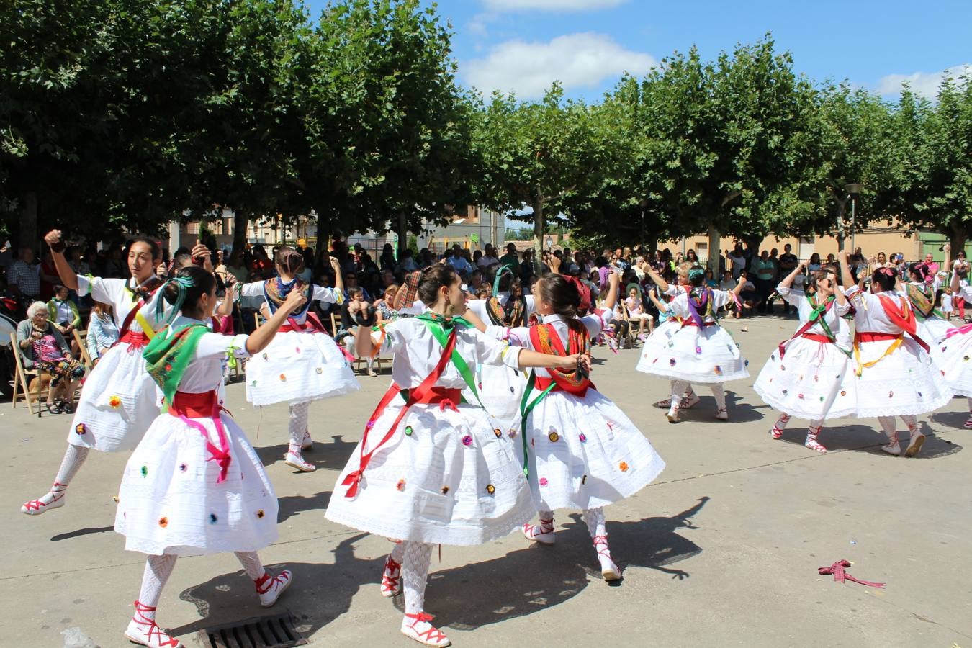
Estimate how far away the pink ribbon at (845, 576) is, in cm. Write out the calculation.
Endpoints: (818, 567), (884, 587)
Actual size: about 40.4 cm
Size in the image = sqrt((884 - 818)^2 + (587 - 567)^2) = 69 px
Focal length: about 840 px
Depth = focal length * actual size / size in the image = 840 * 40.4 / 69 = 491.8 cm
